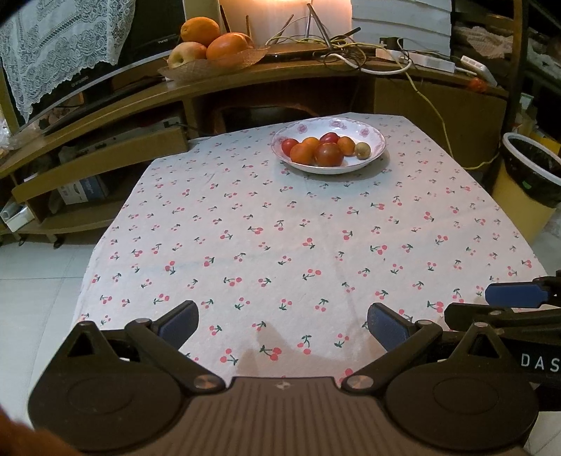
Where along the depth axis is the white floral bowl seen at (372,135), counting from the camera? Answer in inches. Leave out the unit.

15.6

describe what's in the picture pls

A gripper with black fingers faces a table with a small-print white cloth and a bowl of tomato-like produce, with a cluttered wooden shelf unit behind it.

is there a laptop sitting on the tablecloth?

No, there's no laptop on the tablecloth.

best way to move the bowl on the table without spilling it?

Grip it by the rim, keep it level and move slowly so the round produce doesn't roll out.

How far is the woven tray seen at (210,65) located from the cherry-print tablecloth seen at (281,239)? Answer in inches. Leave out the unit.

14.2

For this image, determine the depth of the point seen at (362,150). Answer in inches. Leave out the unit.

14.4

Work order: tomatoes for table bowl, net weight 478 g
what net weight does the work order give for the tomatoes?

The work order lists 478 g.

